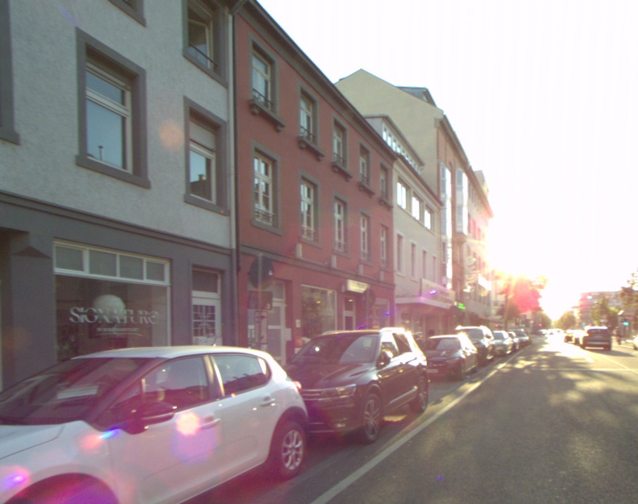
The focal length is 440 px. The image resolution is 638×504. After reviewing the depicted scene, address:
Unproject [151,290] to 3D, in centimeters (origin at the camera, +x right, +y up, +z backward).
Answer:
(-323, -77, -856)

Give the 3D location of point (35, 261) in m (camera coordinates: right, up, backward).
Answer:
(-4.21, -0.17, -6.74)

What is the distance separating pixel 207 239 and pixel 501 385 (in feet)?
30.8

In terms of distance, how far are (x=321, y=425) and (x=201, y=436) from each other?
7.36 ft

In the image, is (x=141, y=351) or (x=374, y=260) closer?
(x=141, y=351)

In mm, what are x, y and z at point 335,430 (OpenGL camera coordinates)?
(227, -2417, -5634)

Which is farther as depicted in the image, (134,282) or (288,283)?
(288,283)

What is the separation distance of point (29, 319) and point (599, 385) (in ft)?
44.9

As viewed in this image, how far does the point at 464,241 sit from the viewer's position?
3662cm

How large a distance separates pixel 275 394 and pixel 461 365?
34.0 ft

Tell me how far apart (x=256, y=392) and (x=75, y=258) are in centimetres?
471

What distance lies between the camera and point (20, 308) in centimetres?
651

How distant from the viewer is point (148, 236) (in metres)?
8.55

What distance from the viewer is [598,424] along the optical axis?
7.14 meters

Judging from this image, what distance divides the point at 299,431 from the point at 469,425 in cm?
418

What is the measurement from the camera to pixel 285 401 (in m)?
4.47

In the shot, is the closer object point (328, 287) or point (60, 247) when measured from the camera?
point (60, 247)

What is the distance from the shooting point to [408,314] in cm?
2304

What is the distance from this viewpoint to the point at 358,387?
5.76 meters

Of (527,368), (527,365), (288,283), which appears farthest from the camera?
(527,365)

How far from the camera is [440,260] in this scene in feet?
96.9

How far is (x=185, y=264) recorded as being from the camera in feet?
30.6

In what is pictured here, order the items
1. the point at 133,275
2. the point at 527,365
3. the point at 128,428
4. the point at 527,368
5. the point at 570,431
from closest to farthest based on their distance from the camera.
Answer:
1. the point at 128,428
2. the point at 570,431
3. the point at 133,275
4. the point at 527,368
5. the point at 527,365
